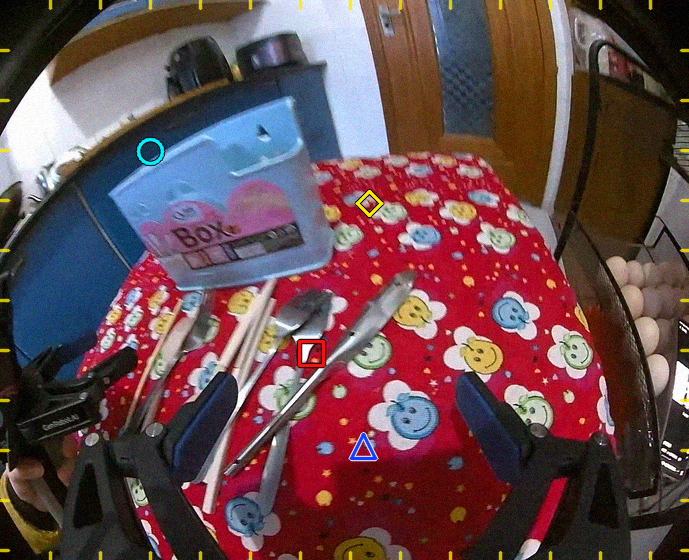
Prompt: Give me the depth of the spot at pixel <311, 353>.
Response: ~181 mm.

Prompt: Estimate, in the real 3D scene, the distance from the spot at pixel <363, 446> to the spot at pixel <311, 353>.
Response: ~74 mm.

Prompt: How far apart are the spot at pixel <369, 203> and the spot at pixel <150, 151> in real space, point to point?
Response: ~643 mm.

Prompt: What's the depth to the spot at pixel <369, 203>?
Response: ~292 mm.

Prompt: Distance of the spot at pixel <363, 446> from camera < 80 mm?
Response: Nope.

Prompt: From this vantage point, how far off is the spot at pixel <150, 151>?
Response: ~477 mm.

